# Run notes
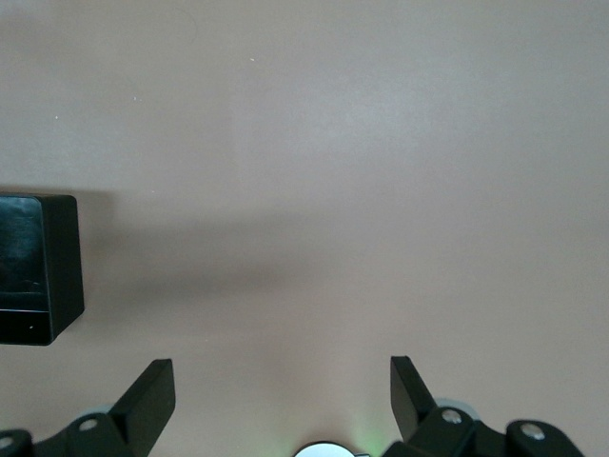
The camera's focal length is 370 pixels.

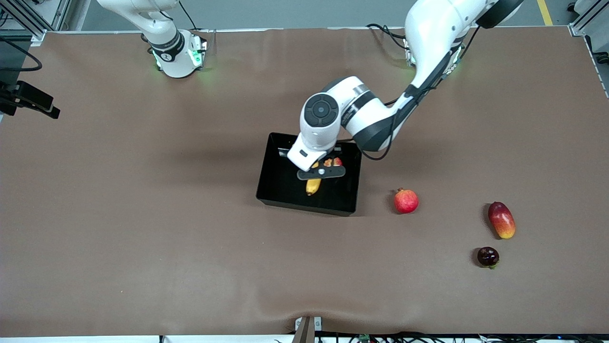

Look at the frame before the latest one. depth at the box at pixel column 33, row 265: 63.5 cm
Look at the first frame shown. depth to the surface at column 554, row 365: 68.7 cm
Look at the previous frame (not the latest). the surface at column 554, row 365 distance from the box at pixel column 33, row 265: 96.2 cm
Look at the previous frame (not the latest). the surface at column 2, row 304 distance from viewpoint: 64.9 cm
